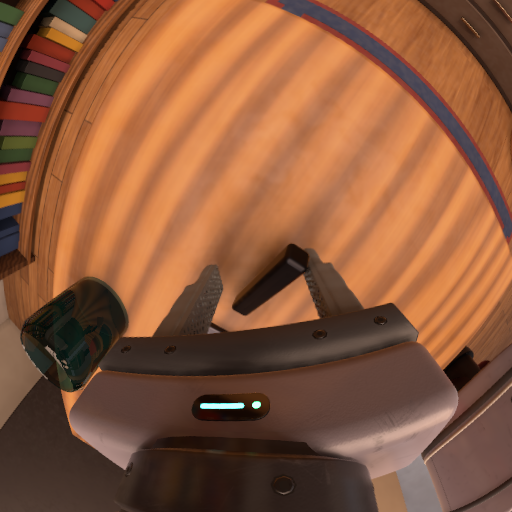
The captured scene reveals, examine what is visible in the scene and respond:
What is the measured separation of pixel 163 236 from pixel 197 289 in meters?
0.085

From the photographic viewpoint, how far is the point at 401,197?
6.94 inches

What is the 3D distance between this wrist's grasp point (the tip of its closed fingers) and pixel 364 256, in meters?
0.101

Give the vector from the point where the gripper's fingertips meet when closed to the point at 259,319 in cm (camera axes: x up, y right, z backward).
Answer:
(-5.4, 0.0, -3.9)

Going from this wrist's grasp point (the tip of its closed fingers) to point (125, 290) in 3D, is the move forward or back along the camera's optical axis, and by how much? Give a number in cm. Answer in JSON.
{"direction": "forward", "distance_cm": 3.6}

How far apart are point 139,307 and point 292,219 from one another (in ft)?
0.625

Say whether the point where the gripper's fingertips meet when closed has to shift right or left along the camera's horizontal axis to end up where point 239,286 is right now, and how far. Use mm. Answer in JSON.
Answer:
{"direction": "left", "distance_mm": 20}

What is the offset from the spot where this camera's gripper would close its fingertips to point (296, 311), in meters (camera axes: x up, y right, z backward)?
(-0.044, 0.037, -0.035)

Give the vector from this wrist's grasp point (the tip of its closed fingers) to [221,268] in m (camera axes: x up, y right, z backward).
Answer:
(0.000, -0.036, -0.022)

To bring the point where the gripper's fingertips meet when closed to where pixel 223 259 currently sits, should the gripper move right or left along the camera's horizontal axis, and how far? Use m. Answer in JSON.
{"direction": "left", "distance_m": 0.034}

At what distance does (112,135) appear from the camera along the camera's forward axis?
0.542 feet

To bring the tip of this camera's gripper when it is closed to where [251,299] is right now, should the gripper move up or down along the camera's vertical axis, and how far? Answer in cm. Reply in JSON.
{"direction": "down", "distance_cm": 2.3}

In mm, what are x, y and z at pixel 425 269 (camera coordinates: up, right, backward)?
(-15, 188, -199)

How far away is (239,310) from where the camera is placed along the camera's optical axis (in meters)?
0.198

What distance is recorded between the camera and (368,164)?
169 mm

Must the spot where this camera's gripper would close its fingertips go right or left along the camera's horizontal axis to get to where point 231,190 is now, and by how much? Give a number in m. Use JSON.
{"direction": "left", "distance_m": 0.024}

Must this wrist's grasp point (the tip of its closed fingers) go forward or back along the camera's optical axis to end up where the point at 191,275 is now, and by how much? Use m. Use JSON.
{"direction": "forward", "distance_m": 0.025}

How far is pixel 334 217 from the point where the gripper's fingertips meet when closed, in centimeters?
7.9

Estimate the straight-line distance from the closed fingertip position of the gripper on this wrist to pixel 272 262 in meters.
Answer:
0.031

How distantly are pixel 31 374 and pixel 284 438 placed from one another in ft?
8.965
